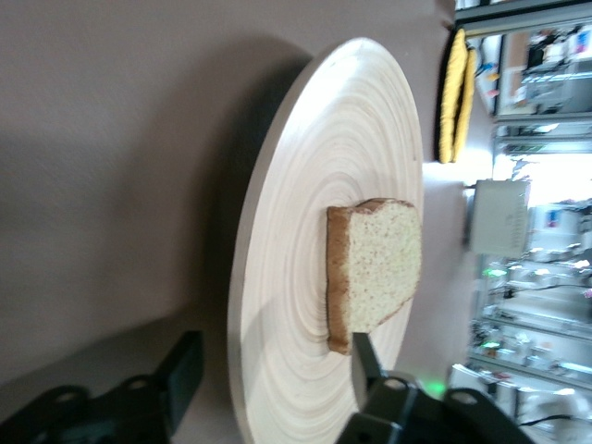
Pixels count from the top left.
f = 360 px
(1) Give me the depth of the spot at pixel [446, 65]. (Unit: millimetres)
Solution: About 644 mm.
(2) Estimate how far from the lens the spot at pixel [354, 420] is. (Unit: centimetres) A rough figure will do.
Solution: About 9 cm.
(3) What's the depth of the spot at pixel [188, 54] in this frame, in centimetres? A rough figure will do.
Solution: About 16 cm.
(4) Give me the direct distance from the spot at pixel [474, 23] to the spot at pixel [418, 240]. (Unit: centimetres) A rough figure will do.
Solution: About 50 cm.
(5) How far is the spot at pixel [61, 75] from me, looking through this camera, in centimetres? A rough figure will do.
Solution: About 12 cm.
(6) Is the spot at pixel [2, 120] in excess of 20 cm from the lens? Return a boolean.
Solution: False
